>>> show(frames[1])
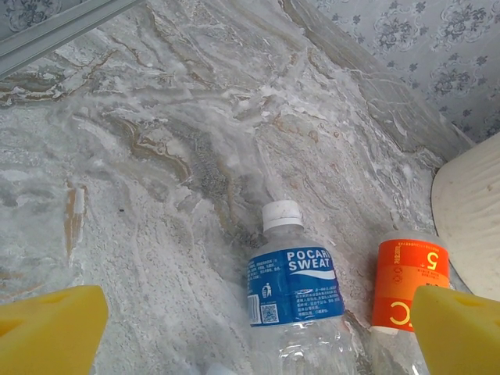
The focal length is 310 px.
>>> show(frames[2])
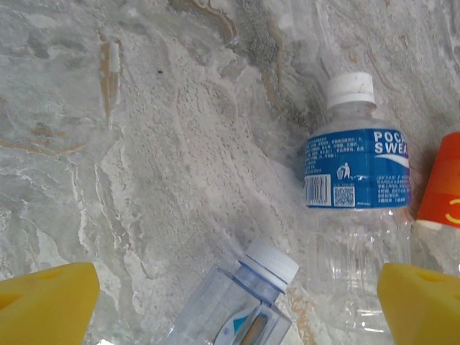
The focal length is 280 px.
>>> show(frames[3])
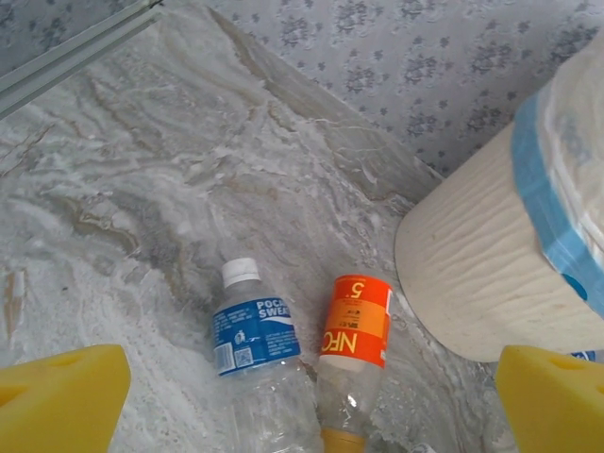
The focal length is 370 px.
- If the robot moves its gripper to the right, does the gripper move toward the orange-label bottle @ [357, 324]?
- yes
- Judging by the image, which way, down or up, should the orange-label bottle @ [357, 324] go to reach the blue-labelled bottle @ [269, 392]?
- down
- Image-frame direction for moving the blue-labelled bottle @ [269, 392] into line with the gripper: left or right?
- right
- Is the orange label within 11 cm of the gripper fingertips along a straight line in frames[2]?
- no
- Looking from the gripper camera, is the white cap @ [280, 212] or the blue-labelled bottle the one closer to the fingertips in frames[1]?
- the white cap
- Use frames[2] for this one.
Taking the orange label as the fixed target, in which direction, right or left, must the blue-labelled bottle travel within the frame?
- right
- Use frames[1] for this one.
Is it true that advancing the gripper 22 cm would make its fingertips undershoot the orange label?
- no
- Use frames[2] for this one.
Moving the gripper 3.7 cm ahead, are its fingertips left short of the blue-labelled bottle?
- yes
